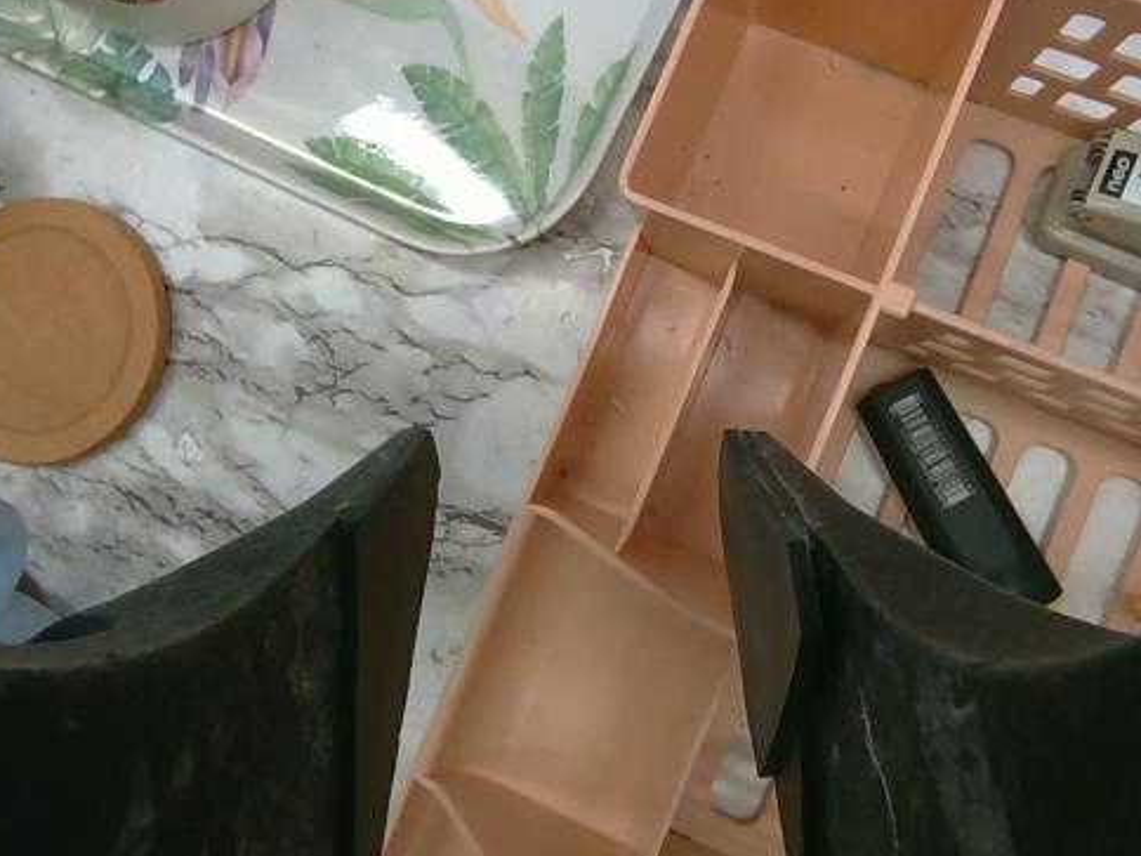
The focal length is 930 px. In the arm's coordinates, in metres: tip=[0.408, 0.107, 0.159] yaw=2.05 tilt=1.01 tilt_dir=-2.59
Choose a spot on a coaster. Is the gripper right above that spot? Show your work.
Coaster: at (45, 305)
Where the gripper would land: (641, 445)
Error right in the picture ≈ -0.200 m
Error up in the picture ≈ 0.049 m
Picture right, in the arm's axes = (cos(yaw), sin(yaw)) = (cos(2.05), sin(2.05)) = (-0.461, 0.887)
Picture up, in the arm's axes = (-sin(yaw), cos(yaw)) = (-0.887, -0.461)
Move = error right × picture right + error up × picture up = -0.200 × (-0.461, 0.887) + 0.049 × (-0.887, -0.461) = (0.049, -0.200) m
Target = tip + move = (0.408, 0.107) + (0.049, -0.200) = (0.457, -0.093) m
Length of the move = √(0.049² + (-0.200)²) = 0.206 m
Lined up (within 0.02 m)? 0.206 ≥ 0.02, so no
